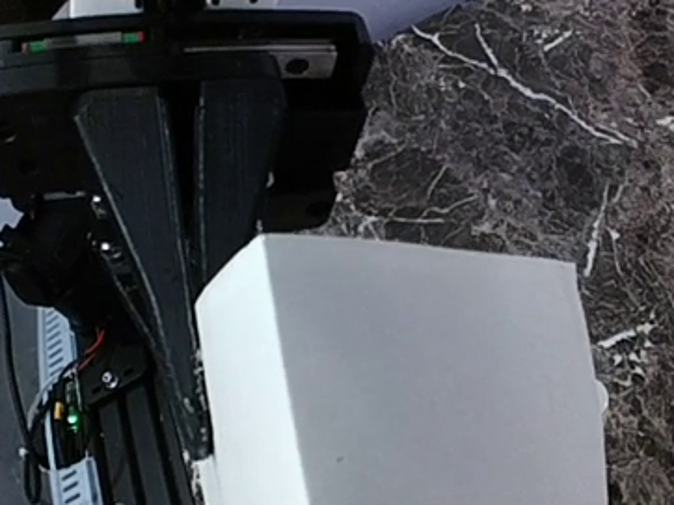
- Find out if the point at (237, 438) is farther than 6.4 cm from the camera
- yes
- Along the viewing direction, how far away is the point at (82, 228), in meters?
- 0.484 m
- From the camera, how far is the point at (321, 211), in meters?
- 0.195 m
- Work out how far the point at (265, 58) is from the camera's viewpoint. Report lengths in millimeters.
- 145 mm
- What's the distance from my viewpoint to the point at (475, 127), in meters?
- 0.541 m
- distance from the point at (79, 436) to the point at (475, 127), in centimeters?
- 42.9 cm
